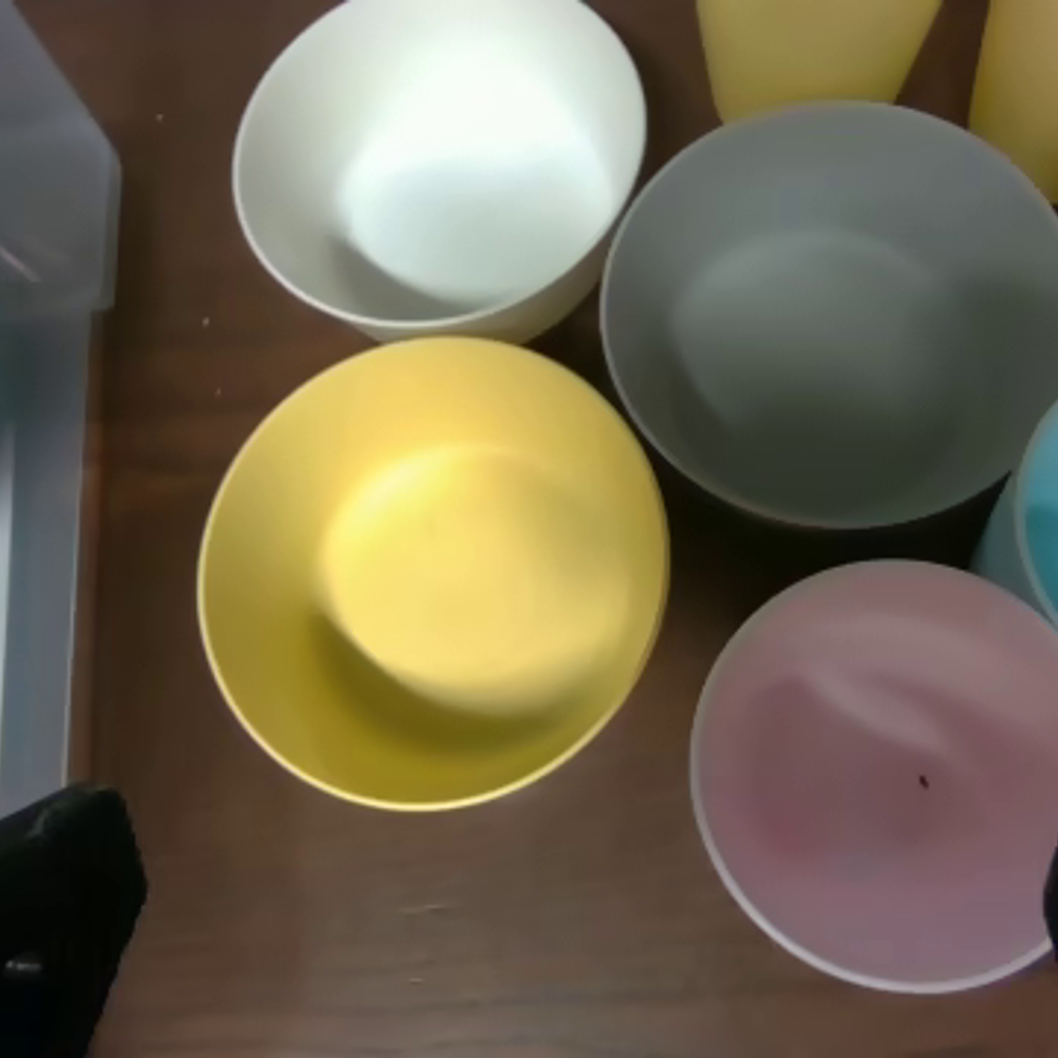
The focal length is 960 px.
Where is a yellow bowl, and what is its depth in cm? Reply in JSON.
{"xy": [433, 571], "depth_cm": 27.8}
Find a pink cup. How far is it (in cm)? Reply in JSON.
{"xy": [903, 736], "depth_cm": 24.8}
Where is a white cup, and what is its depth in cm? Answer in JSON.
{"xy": [442, 142], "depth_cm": 31.6}
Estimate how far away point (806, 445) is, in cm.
27.6
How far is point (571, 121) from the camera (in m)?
0.31
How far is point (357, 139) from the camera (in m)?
0.31
